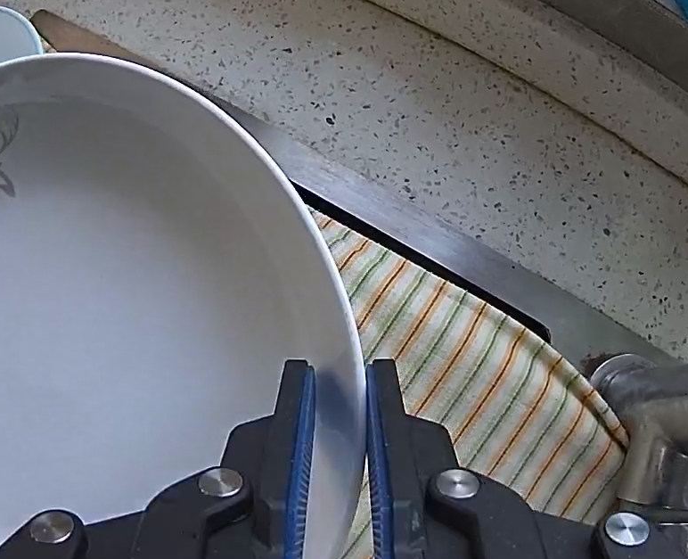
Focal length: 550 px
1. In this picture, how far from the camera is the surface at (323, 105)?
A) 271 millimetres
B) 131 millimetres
A
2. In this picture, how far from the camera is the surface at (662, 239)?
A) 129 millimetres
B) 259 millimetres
B
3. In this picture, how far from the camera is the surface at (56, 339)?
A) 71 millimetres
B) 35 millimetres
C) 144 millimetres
C
